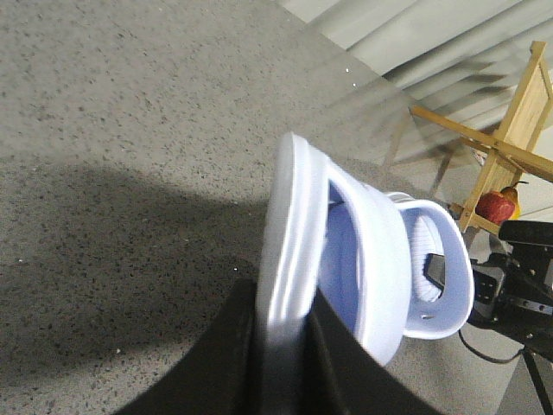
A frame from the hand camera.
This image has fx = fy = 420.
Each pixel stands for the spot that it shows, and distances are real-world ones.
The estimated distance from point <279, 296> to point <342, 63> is 0.647 m.
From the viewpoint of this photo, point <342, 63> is 0.692 m away.
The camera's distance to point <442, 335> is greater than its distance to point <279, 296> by 0.188 m.
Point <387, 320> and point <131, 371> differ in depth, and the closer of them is point <387, 320>.
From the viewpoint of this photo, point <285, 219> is 0.107 m away.
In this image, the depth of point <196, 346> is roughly 0.079 m.
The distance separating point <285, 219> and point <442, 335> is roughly 0.225 m.
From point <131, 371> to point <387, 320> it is 0.153 m.
